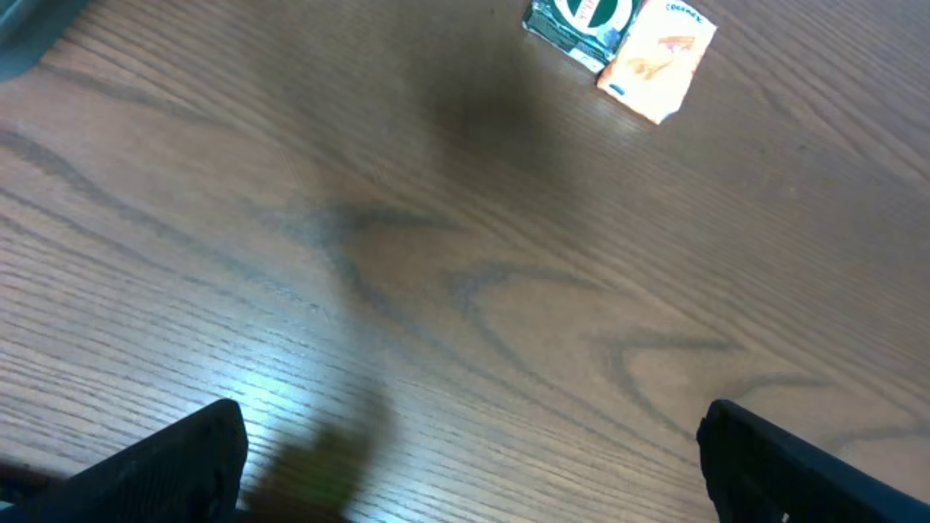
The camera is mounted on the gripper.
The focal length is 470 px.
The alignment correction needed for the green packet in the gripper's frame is 7.2 centimetres right and 7.6 centimetres up.
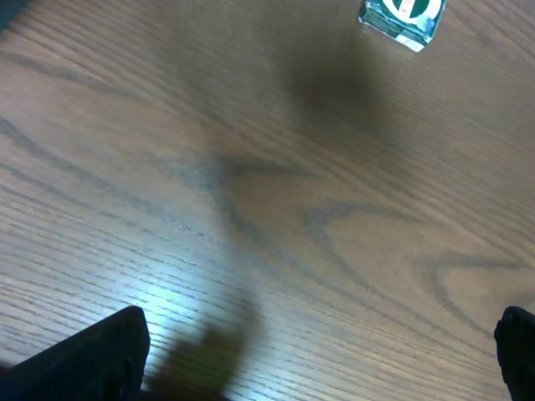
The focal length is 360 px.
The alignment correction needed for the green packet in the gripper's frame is 6.9 centimetres right and 7.7 centimetres up.
